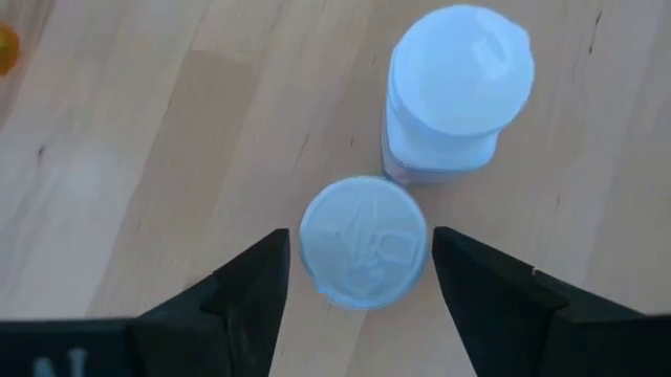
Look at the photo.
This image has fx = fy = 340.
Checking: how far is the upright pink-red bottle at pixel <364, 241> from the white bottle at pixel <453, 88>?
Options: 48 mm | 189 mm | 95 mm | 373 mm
48 mm
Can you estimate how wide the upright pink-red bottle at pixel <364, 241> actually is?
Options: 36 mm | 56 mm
36 mm
